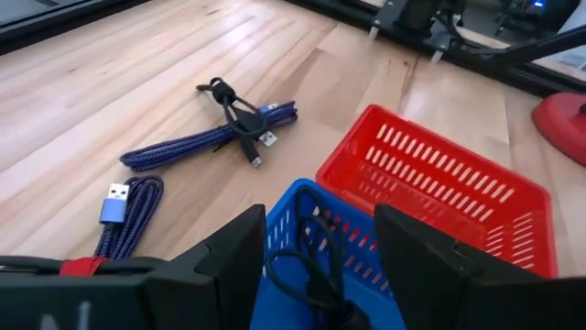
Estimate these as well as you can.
- the red basket at (394, 165) horizontal side vs hand: right
- the blue basket at (281, 313) observed depth (cm): 19
- planar gripper move to the blue basket at (281, 313) (cm; positive means right and up): [-2, -10]
- the blue USB plug at (114, 202) fingertip range (cm): 16
- forward gap from fingertips along the approach axis to the red basket at (394, 165) (cm): 16
